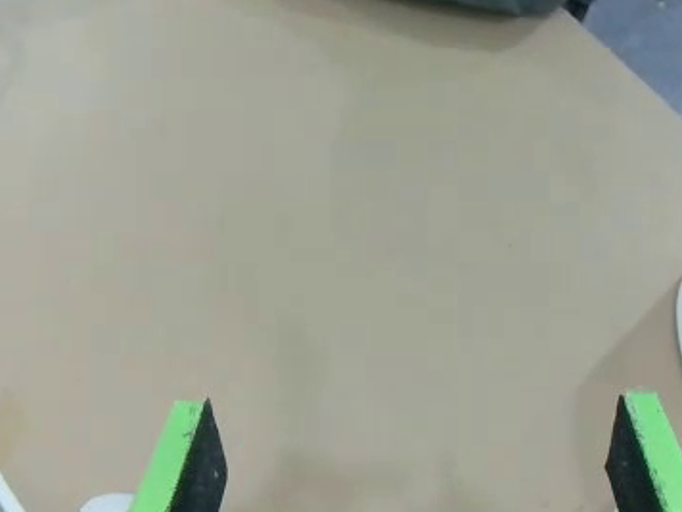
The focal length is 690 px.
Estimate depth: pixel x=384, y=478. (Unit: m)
0.441 meters.
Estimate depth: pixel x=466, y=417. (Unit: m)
0.454 meters.
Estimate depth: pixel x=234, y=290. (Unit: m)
0.483 meters.
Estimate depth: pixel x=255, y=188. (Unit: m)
0.509 meters.
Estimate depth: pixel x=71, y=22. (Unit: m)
0.560 meters.
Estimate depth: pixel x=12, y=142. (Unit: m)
0.519 meters.
